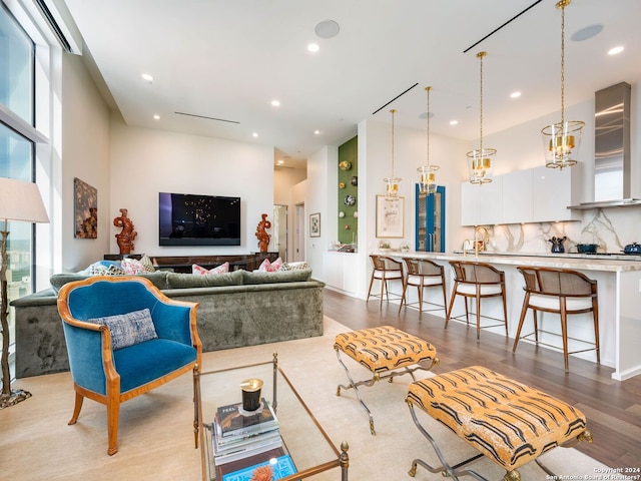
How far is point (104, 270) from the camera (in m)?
2.80
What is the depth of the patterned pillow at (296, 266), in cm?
369.7
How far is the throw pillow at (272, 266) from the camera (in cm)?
365.4
